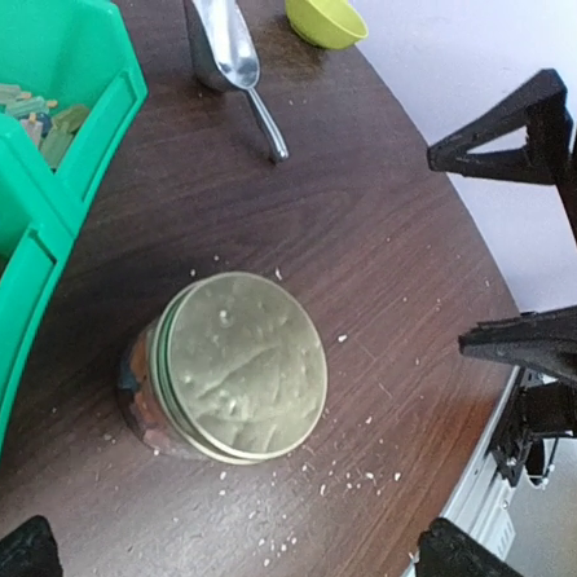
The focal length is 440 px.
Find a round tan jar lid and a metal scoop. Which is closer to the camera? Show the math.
Round tan jar lid: at (245, 352), depth ≈ 18.5 cm
Metal scoop: at (225, 57), depth ≈ 29.1 cm
Compare the depths: 18.5 < 29.1
Answer: round tan jar lid
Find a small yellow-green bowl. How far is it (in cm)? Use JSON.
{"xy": [331, 25], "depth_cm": 40.0}
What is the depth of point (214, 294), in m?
0.18
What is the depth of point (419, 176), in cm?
47.8
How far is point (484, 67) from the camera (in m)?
0.48
